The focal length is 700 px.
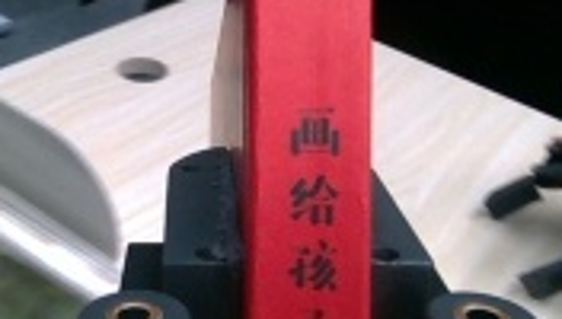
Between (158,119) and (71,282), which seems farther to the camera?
(158,119)

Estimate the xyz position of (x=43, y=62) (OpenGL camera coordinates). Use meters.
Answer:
(-0.230, 0.094, -0.648)

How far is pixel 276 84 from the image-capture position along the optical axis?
70 mm

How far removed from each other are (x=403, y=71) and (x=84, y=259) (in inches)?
20.72

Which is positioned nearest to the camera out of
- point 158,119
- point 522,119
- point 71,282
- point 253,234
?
point 253,234

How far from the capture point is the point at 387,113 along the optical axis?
2.209 ft

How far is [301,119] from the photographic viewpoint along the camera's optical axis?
7.0cm

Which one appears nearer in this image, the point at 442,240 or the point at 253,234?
the point at 253,234

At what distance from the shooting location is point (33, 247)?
282 millimetres

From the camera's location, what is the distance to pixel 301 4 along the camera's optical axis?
2.76 inches

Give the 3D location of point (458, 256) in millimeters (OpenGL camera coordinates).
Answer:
(128, -71, -525)

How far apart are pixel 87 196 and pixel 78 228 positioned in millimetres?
23

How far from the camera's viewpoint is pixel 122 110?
603 millimetres

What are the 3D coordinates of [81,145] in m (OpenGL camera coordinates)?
(-0.164, 0.012, -0.554)

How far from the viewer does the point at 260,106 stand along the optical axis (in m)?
0.070

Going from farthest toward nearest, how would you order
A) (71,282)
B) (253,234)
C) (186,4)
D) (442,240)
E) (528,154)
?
(186,4)
(528,154)
(442,240)
(71,282)
(253,234)

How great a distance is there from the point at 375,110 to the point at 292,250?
0.612m

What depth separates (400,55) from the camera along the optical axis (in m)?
0.771

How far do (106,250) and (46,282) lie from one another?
2.9 centimetres

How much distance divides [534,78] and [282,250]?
1.166 meters

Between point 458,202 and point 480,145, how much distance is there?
0.098m

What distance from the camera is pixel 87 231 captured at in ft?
0.954

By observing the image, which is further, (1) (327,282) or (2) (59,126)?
(2) (59,126)
